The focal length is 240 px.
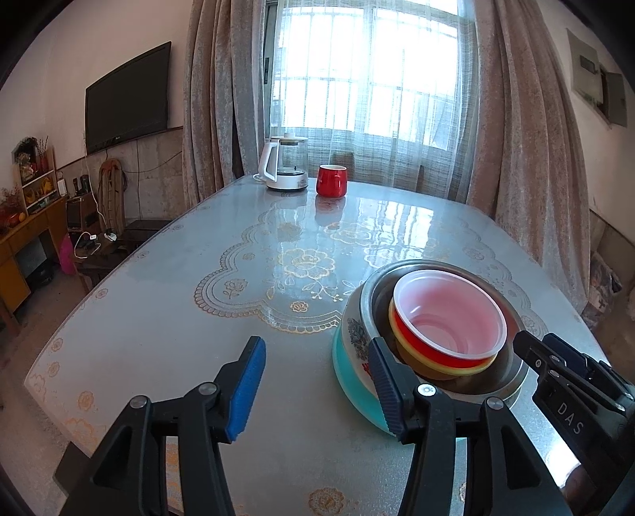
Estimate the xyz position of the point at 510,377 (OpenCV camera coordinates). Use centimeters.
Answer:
(16.4, 8.4, 14.2)

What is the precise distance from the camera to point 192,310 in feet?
0.900

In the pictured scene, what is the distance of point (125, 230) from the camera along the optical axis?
1.302 meters

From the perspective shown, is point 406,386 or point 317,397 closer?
point 406,386

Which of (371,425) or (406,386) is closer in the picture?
(406,386)

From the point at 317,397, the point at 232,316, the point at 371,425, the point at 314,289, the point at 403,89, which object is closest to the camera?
the point at 371,425

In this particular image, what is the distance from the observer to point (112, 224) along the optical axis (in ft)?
4.346

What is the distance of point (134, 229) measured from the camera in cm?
127.8

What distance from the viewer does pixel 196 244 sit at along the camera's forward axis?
0.414 m

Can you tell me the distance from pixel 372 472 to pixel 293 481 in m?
0.061

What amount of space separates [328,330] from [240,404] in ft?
0.653

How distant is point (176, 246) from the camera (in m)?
0.405

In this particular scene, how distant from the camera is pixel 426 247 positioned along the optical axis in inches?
18.16

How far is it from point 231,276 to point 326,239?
0.196m

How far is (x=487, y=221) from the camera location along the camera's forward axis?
697 mm

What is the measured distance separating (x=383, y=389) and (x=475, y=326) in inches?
7.02

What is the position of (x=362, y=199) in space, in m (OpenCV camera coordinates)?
(0.139, -0.235, 0.698)

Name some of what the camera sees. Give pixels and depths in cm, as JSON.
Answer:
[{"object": "table", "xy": [158, 325], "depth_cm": 24.7}, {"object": "kettle", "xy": [286, 169], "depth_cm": 71.3}]
